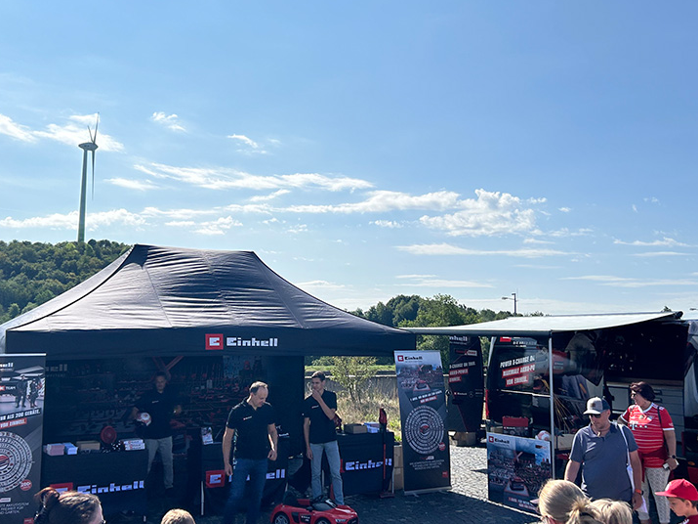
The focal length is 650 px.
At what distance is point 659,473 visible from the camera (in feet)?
24.5

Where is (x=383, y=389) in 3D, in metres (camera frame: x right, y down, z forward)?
(1.20, 4.53, 22.97)

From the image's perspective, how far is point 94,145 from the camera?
50207mm

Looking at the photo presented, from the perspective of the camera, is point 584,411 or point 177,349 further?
point 584,411

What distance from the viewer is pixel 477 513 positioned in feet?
28.0

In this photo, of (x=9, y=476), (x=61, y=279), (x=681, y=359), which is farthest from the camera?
(x=61, y=279)

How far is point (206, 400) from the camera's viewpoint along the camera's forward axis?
37.3ft

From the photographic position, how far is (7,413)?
7.21m

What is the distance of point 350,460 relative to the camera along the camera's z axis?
908cm

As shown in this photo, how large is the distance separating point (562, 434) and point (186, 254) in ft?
22.0

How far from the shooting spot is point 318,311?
33.1ft

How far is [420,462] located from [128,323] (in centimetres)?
464

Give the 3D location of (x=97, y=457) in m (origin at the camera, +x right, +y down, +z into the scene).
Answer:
(-3.09, 2.39, 7.88)

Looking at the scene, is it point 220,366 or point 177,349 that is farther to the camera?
point 220,366

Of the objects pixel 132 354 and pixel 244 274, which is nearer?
pixel 132 354

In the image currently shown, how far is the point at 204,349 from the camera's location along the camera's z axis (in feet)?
28.1

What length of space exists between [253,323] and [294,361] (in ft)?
8.78

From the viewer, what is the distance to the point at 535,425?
11.5 m

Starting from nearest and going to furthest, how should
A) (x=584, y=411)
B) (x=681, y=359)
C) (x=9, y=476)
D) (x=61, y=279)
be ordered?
(x=9, y=476) < (x=681, y=359) < (x=584, y=411) < (x=61, y=279)

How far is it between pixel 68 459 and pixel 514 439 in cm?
570

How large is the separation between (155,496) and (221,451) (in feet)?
4.17

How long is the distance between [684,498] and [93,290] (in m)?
8.29

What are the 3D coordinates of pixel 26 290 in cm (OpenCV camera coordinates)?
(-1703, 154, 3379)
